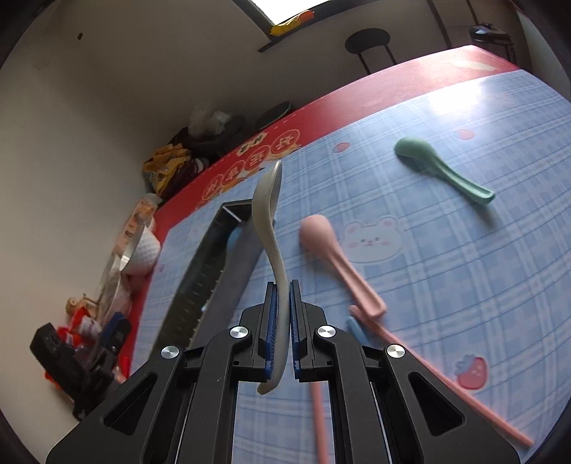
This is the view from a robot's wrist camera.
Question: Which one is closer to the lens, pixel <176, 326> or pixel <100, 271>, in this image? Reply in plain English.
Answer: Of pixel <176, 326> and pixel <100, 271>, nearest the camera position is pixel <176, 326>.

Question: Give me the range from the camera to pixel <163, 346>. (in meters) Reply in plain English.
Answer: The distance from the camera to pixel <163, 346> is 0.26 m.

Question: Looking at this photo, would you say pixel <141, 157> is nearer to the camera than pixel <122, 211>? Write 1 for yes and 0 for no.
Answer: 0

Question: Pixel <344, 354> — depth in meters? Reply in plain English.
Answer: From where the picture was taken, pixel <344, 354> is about 0.06 m away.

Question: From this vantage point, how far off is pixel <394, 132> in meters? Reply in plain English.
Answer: The camera sees pixel <394, 132> at a depth of 0.25 m.

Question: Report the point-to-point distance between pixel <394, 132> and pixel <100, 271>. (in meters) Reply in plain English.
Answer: Pixel <394, 132> and pixel <100, 271> sit about 1.01 m from each other.

